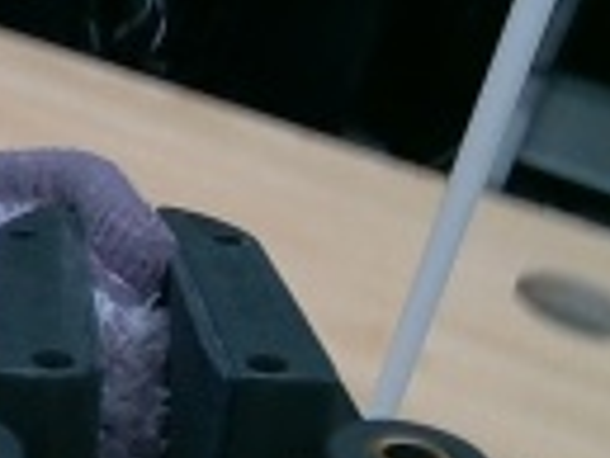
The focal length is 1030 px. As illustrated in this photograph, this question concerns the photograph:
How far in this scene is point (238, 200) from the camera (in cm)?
48.1

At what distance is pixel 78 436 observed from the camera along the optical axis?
0.241 ft

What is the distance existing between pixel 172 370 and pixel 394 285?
1.169 ft

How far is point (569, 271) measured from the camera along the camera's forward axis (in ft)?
1.640

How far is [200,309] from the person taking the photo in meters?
0.087

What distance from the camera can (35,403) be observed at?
72 mm

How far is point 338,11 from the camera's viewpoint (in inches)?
69.29

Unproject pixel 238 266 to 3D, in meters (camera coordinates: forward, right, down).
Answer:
(0.095, -0.006, 0.003)

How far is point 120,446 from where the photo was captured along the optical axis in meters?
0.093

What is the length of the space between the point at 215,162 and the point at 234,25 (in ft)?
5.662

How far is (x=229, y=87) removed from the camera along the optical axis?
218.7cm

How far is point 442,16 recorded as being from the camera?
2100 millimetres

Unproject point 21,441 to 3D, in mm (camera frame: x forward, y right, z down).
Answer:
(72, -20, 15)

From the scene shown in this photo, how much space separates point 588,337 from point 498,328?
0.037 metres

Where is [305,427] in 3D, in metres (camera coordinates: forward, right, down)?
(0.078, 0.000, 0.015)
